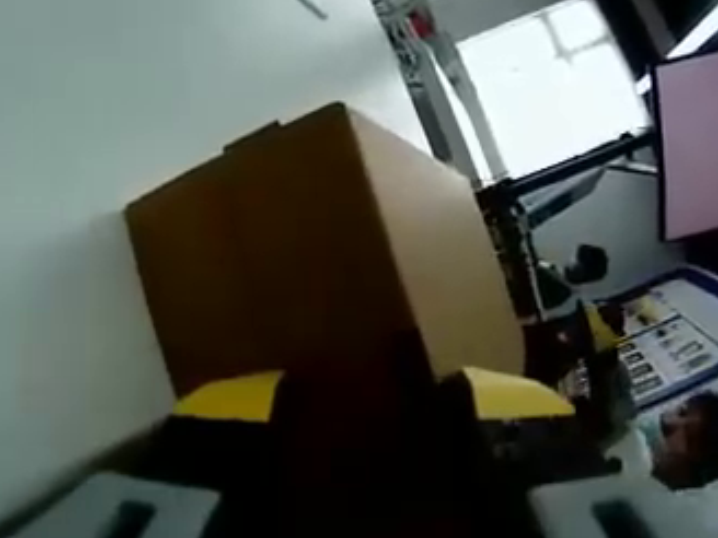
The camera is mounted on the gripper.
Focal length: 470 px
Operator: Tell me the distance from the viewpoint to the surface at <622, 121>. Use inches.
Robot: Depth: 161.2 in.
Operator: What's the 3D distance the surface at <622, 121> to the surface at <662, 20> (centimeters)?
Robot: I get 135.6 cm.
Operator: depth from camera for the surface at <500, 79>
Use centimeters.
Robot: Estimated at 440.7 cm.
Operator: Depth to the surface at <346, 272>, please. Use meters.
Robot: Looks like 0.110 m.
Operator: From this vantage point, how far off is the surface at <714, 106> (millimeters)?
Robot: Close to 693 mm.
